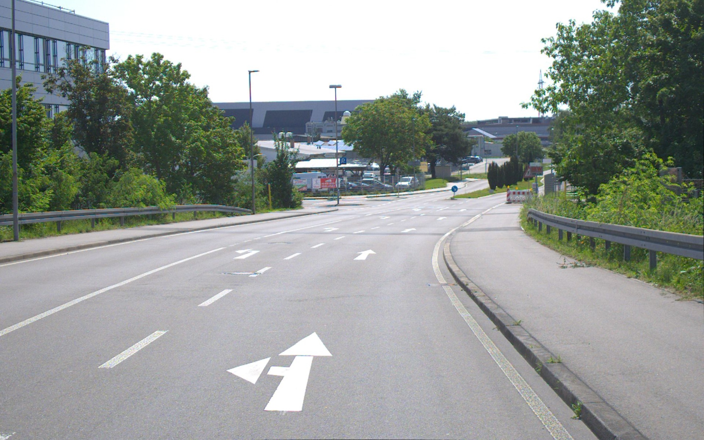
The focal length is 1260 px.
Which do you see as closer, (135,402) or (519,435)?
(519,435)

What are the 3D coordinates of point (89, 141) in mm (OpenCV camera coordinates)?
(-11276, -3188, 54449)

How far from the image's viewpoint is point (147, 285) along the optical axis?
19755 millimetres

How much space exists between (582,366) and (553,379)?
0.27 m

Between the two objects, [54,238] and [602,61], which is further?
[602,61]

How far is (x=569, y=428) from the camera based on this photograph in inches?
318

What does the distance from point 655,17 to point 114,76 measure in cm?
2691

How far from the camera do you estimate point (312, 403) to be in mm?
8985

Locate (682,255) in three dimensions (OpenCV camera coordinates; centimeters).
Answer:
(515, 61, 1946)

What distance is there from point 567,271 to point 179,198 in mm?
35149

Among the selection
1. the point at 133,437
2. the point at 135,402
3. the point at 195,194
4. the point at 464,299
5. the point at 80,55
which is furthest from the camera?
the point at 195,194

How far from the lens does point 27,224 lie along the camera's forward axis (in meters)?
35.5

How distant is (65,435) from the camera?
305 inches

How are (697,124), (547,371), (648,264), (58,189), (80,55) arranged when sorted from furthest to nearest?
1. (80,55)
2. (58,189)
3. (697,124)
4. (648,264)
5. (547,371)

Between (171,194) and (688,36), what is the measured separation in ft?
90.3

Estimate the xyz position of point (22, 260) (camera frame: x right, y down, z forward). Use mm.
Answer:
(-6844, 941, 26307)

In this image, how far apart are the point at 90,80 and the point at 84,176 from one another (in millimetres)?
12175

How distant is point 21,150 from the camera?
127ft

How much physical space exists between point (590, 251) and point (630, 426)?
58.3 feet

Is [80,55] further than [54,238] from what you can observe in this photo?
Yes

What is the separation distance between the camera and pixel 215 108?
2757 inches

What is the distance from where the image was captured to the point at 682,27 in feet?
108

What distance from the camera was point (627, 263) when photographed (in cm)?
2112
